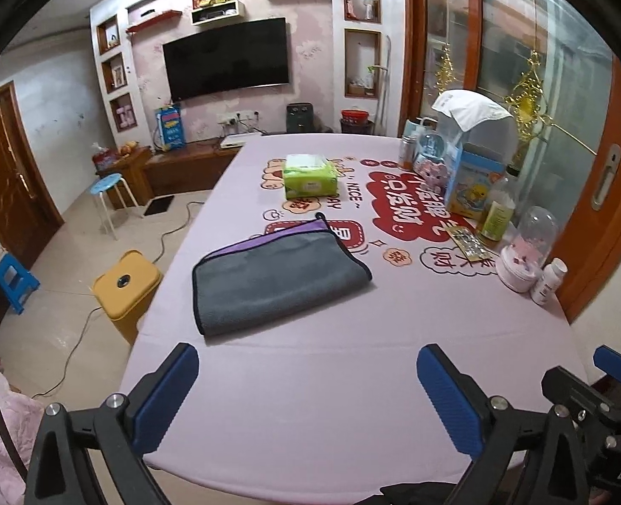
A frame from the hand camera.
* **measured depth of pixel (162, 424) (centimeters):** 7
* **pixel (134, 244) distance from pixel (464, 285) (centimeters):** 213
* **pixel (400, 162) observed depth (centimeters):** 79
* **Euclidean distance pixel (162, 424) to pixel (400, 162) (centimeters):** 88
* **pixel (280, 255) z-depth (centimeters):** 50
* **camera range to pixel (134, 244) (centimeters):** 174
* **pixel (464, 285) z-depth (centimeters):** 45
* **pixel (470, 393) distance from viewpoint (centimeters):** 7
